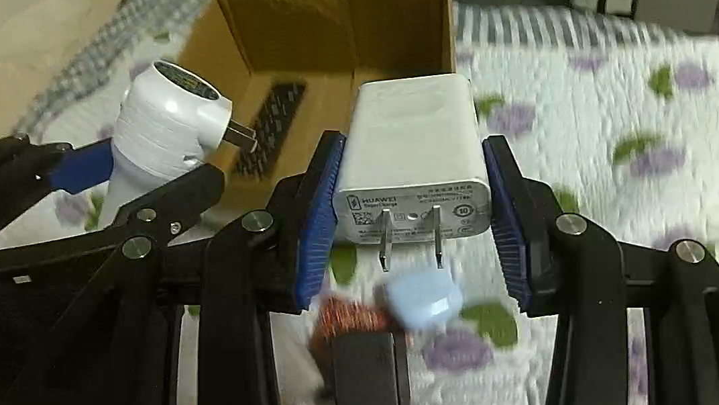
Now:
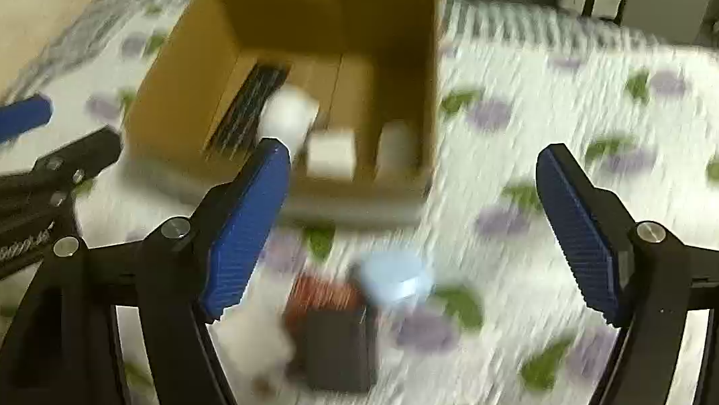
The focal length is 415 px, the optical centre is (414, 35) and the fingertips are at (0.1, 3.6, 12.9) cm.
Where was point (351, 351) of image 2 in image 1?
[381, 375]
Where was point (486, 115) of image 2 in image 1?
[508, 122]
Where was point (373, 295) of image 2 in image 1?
[401, 315]
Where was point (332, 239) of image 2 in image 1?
[355, 260]
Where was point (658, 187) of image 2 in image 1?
[689, 183]
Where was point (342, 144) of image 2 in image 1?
[361, 159]
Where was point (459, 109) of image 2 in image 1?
[480, 117]
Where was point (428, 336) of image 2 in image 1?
[460, 355]
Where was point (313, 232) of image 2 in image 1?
[335, 254]
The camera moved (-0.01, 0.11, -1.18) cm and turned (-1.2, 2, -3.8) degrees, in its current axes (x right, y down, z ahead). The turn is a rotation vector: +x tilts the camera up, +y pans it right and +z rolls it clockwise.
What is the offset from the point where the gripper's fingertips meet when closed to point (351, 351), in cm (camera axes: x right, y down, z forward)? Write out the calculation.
In image 1: (381, 375)
Lens distortion: too large to triangulate
Estimated depth ≈ 20.1 cm
Right of the camera ≈ -3.9 cm
Down from the camera ≈ 19.6 cm
From the fingertips = (right, down, depth) - fingertips = (-3.9, 19.6, 20.1) - (0.1, 3.6, 12.9) = (-4.0, 16.0, 7.2) cm
If I closed now, would that point be between the fingertips? no
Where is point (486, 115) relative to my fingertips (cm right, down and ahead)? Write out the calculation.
In image 1: (508, 122)
Lens distortion: small
With the camera's turn undone = (508, 122) rotated by (1.2, -2, 3.8) degrees = (487, 118)
Shift in y = 118 - 115 = 3 px, too small to triangulate
Estimated depth ≈ 38.2 cm
Right of the camera ≈ 6.8 cm
Down from the camera ≈ 7.5 cm
From the fingertips = (right, down, depth) - fingertips = (6.8, 7.5, 38.2) - (0.1, 3.6, 12.9) = (6.7, 3.9, 25.3) cm
If I closed now, would that point be between the fingertips? no
